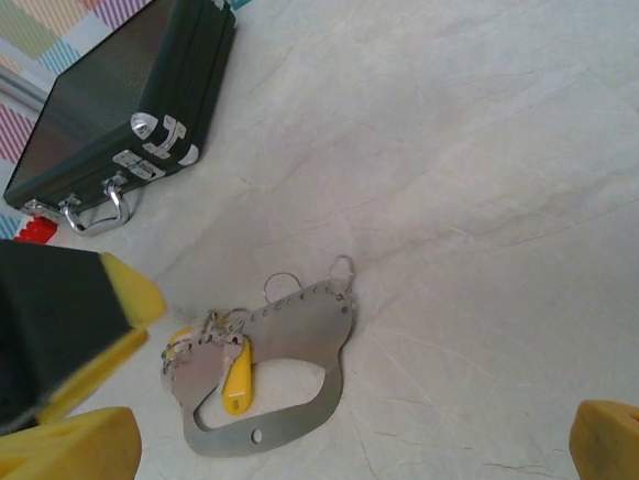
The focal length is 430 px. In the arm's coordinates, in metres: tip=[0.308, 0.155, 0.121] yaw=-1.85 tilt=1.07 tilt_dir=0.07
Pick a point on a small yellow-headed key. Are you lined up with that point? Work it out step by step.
Small yellow-headed key: at (238, 379)
Going straight down, the gripper lands at: (499, 462)
Error right in the image ≈ -0.146 m
Error up in the image ≈ 0.054 m
Image right, in the arm's axes = (cos(yaw), sin(yaw)) = (cos(-1.85), sin(-1.85)) = (-0.276, -0.961)
Image up, in the arm's axes = (-sin(yaw), cos(yaw)) = (0.961, -0.276)
Move = error right × image right + error up × image up = -0.146 × (-0.276, -0.961) + 0.054 × (0.961, -0.276) = (0.092, 0.125) m
Target = tip + move = (0.308, 0.155) + (0.092, 0.125) = (0.400, 0.280) m
Distance to move = √(0.092² + 0.125²) = 0.155 m
Lined up (within 0.02 m)? 0.155 ≥ 0.02, so no
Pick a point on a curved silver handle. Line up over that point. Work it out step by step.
Curved silver handle: at (111, 222)
Going straight down, the gripper lands at: (499, 462)
Error right in the image ≈ -0.354 m
Error up in the image ≈ 0.246 m
Image right, in the arm's axes = (cos(yaw), sin(yaw)) = (cos(-1.85), sin(-1.85)) = (-0.276, -0.961)
Image up, in the arm's axes = (-sin(yaw), cos(yaw)) = (0.961, -0.276)
Move = error right × image right + error up × image up = -0.354 × (-0.276, -0.961) + 0.246 × (0.961, -0.276) = (0.334, 0.272) m
Target = tip + move = (0.308, 0.155) + (0.334, 0.272) = (0.642, 0.427) m
Distance to move = √(0.334² + 0.272²) = 0.431 m
Lined up to begin with (within 0.02 m)? 0.431 ≥ 0.02, so no
